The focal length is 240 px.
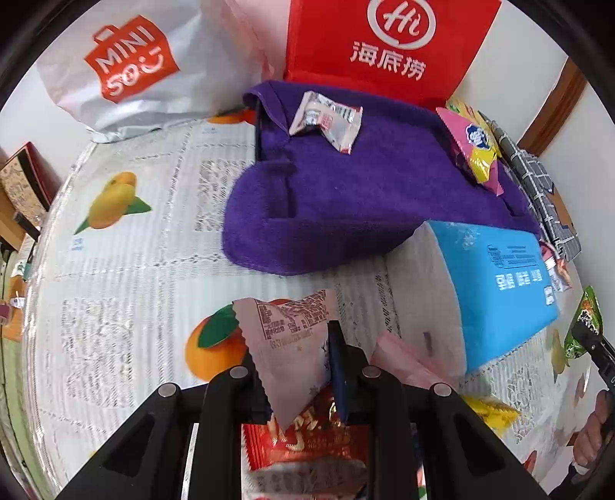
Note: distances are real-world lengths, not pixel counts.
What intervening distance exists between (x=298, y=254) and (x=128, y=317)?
12.1cm

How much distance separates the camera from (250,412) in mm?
66

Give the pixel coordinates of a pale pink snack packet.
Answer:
(288,338)

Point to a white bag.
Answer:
(135, 65)

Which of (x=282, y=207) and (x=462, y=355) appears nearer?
(x=462, y=355)

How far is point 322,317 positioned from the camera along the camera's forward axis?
4.43 inches

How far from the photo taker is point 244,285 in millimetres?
144

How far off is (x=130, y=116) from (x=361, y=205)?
26.2 cm

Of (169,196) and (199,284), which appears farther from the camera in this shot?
(169,196)

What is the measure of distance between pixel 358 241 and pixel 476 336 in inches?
3.36

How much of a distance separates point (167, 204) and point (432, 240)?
0.615 ft

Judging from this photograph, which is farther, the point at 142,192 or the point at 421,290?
the point at 142,192

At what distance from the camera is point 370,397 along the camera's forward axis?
0.070 m

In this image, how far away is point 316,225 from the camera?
0.124 m

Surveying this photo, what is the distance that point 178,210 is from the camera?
0.160 metres

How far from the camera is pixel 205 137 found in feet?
0.645

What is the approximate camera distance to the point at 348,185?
0.616 feet

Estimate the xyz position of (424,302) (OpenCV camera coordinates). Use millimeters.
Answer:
(69, 20, 122)

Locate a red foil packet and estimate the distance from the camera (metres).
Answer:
(304, 442), 0.090 metres

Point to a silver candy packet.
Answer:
(326, 119)

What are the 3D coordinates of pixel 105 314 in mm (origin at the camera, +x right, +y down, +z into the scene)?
(-137, 32, 119)
